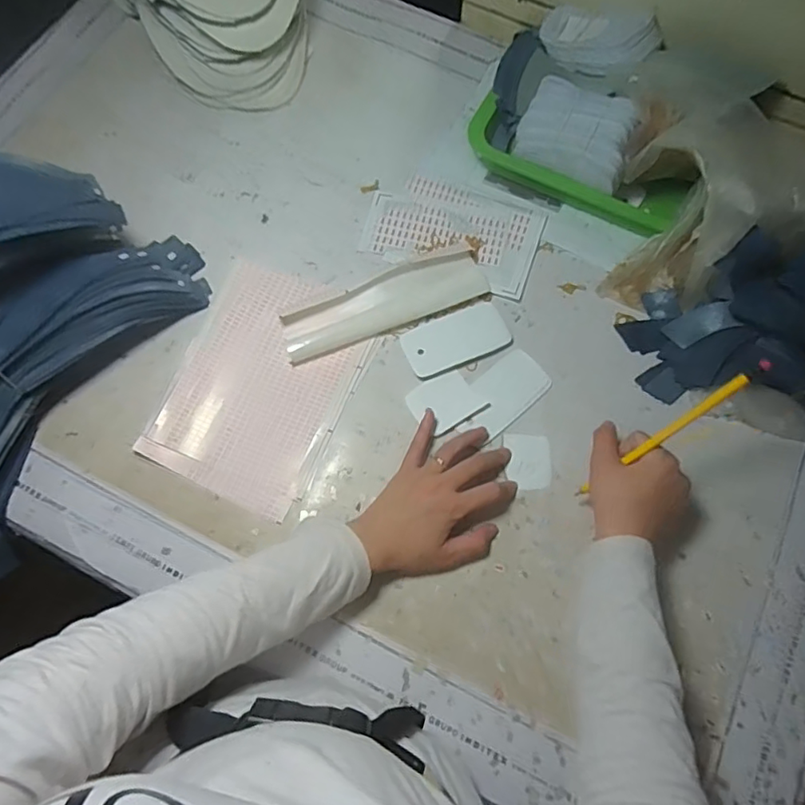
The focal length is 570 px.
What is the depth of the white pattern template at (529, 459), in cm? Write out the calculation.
Edge pixels: (527, 434), (527, 491)
True size ≈ 5.2 cm
Size in the image = 491 - 434 = 57 px
Depth = focal length · true size / size in the image = 570 · 5.2 / 57 = 52.0 cm
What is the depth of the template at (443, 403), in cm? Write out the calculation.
Edge pixels: (415, 419), (469, 385)
True size ≈ 6.0 cm
Size in the image = √((469 - 415)² + (419 - 385)²) = 64 px
Depth = focal length · true size / size in the image = 570 · 6.0 / 64 = 53.4 cm
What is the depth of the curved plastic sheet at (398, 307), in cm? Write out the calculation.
Edge pixels: (284, 340), (479, 267)
True size ≈ 20.5 cm
Size in the image = √((479 - 284)² + (340 - 267)²) = 208 px
Depth = focal length · true size / size in the image = 570 · 20.5 / 208 = 56.2 cm
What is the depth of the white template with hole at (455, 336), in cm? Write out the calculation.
Edge pixels: (406, 358), (504, 321)
True size ≈ 10.2 cm
Size in the image = √((504 - 406)² + (358 - 321)²) = 105 px
Depth = focal length · true size / size in the image = 570 · 10.2 / 105 = 55.4 cm
